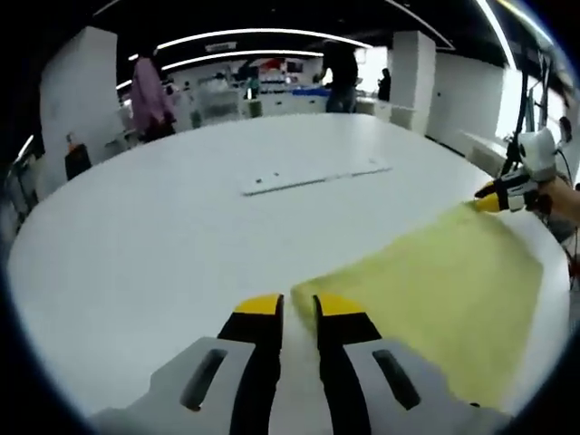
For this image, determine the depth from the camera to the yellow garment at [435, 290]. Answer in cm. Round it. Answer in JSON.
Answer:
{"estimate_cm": 13}
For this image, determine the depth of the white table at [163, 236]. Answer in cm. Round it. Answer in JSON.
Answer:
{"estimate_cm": 20}
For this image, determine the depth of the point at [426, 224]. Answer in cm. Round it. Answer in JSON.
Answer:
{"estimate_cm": 22}
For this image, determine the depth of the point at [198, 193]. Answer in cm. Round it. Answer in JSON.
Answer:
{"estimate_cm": 27}
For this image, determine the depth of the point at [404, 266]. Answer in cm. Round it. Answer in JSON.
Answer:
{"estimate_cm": 16}
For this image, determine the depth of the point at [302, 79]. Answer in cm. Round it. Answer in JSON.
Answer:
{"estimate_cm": 447}
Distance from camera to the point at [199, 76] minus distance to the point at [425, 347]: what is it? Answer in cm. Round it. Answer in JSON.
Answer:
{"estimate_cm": 412}
